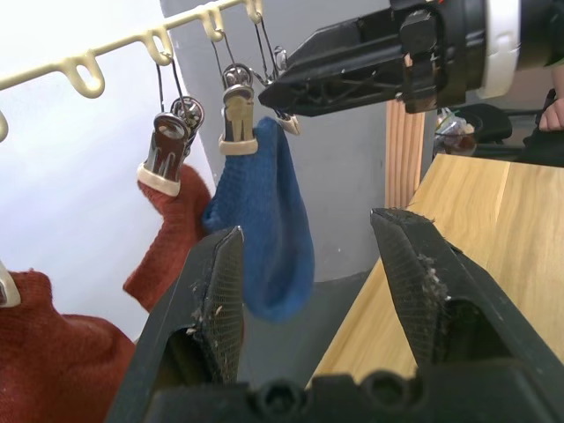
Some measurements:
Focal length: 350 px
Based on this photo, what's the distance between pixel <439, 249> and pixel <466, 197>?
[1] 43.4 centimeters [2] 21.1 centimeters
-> [1]
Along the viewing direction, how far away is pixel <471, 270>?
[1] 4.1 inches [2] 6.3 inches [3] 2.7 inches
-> [3]
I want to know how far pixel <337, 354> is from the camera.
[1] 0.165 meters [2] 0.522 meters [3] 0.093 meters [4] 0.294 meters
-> [4]
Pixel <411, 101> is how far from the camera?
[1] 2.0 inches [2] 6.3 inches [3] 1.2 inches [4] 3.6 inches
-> [2]
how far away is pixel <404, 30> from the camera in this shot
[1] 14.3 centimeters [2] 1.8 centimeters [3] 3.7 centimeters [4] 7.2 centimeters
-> [1]
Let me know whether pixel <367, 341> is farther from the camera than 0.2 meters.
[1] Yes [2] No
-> [1]
